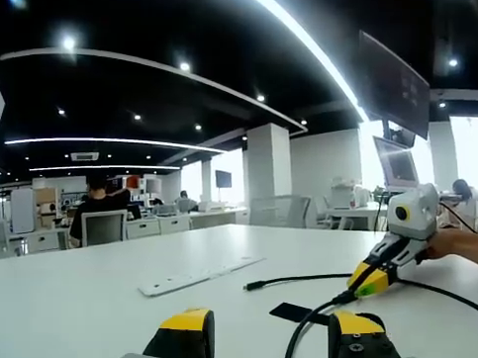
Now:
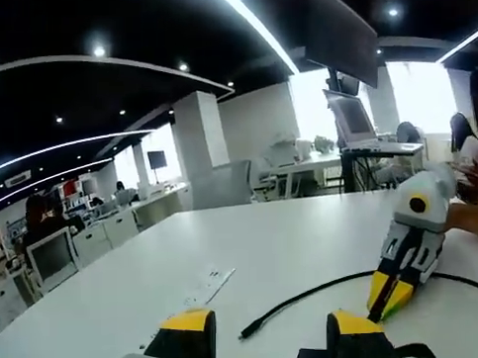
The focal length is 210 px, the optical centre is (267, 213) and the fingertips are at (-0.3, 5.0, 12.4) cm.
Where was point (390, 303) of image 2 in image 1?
[365, 282]
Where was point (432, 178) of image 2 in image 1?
[417, 194]
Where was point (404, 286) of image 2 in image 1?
[380, 273]
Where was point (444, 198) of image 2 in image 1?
[426, 209]
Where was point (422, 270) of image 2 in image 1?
[399, 264]
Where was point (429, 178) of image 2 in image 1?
[414, 193]
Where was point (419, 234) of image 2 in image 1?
[405, 242]
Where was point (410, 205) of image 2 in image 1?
[396, 213]
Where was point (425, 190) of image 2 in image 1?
[407, 201]
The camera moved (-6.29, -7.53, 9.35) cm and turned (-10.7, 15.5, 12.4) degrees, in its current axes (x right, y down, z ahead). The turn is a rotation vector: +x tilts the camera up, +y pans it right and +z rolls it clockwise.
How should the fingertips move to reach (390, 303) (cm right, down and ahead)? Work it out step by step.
Same point in image 1: (365, 282)
Lens distortion: too large to triangulate
Estimated depth ≈ 18.3 cm
Right of the camera ≈ 13.3 cm
Down from the camera ≈ 9.7 cm
From the fingertips = (right, down, depth) − fingertips = (13.3, 9.7, 18.3) − (-0.3, 5.0, 12.4) = (13.6, 4.7, 5.9) cm
Is that point where the fingertips would close? no
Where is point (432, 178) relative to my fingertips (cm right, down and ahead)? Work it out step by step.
Same point in image 1: (417, 194)
Lens distortion: too large to triangulate
Estimated depth ≈ 18.7 cm
Right of the camera ≈ 19.5 cm
Down from the camera ≈ -4.2 cm
From the fingertips = (right, down, depth) − fingertips = (19.5, -4.2, 18.7) − (-0.3, 5.0, 12.4) = (19.8, -9.2, 6.3) cm
Is that point where the fingertips would close? no
